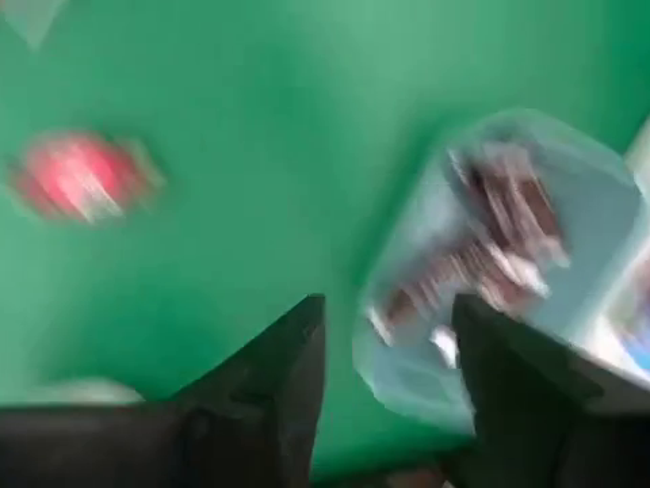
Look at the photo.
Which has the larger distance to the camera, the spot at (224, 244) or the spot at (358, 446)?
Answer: spot at (358, 446)
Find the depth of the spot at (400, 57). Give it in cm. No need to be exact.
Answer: 22
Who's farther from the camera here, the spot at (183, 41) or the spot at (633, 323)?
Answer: spot at (633, 323)
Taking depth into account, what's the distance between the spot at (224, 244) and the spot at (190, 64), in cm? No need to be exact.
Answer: 9
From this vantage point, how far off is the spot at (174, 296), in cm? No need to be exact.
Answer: 26
